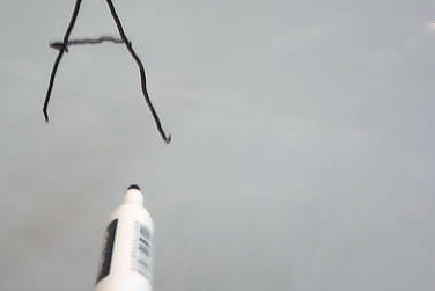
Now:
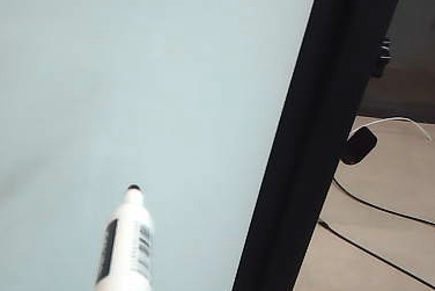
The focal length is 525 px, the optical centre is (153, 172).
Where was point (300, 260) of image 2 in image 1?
out of view
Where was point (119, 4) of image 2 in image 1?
out of view
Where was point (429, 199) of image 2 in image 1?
out of view
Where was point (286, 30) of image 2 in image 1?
out of view
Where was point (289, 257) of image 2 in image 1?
out of view
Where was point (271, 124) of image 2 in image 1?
out of view
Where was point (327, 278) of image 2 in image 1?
out of view
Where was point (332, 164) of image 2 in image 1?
out of view
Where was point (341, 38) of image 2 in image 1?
out of view
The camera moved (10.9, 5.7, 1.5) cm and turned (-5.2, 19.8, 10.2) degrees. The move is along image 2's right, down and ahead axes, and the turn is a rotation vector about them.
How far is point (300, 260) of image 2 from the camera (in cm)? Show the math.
In image 1: out of view, so can't triangulate
Estimated depth ~ 33.7 cm
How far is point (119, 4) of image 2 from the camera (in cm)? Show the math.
In image 1: out of view, so can't triangulate
Estimated depth ~ 26.8 cm
